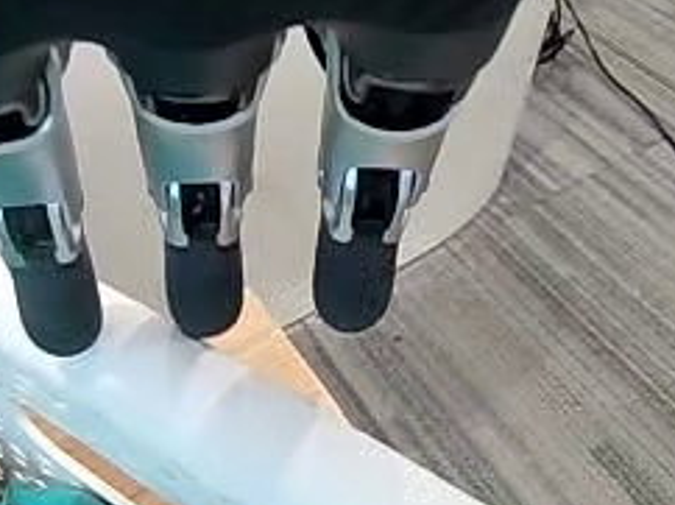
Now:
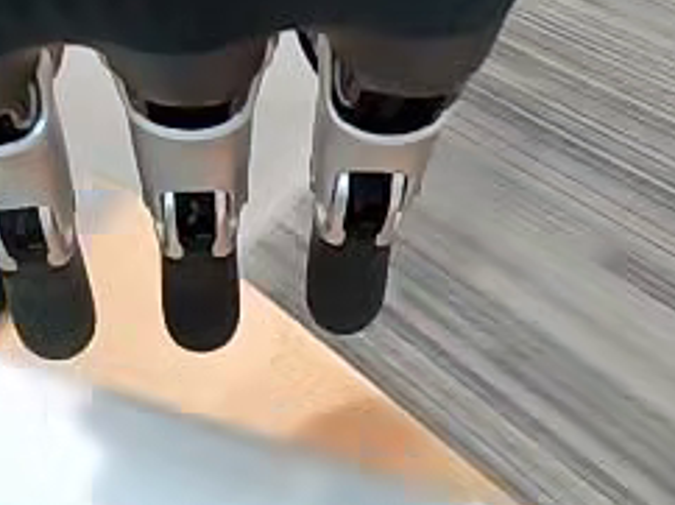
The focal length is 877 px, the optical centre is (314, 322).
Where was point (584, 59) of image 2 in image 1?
[624, 256]
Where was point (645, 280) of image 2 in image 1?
[630, 477]
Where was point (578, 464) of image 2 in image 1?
out of view
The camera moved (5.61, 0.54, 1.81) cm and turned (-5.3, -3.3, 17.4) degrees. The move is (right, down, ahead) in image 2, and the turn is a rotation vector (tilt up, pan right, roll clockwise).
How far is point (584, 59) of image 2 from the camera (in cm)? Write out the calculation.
Match in image 1: (624, 256)
Lens distortion: small
Without the rotation = (624, 256) rotated by (5.3, 3.3, -17.4) degrees = (639, 71)
Shift in x = 639 - 584 = 55 px
Pixels from centre = 639 - 314 = 325 px
Depth = (focal length × move right - pixels from centre × move ahead) / shift = (877 × 5.61 - 325 × 1.81) / 55 = (4919.97 - 588.25) / 55 = 4331.72 / 55 = 78.8 cm
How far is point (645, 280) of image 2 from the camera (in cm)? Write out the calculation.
Match in image 1: (630, 477)
Lens distortion: small
Without the rotation = (630, 477) rotated by (5.3, 3.3, -17.4) degrees = (706, 288)
Shift in x = 706 - 645 = 61 px
Pixels from centre = 706 - 314 = 392 px
Depth = (focal length × move right - pixels from centre × move ahead) / shift = (877 × 5.61 - 392 × 1.81) / 61 = (4919.97 - 709.52) / 61 = 4210.45 / 61 = 69.0 cm
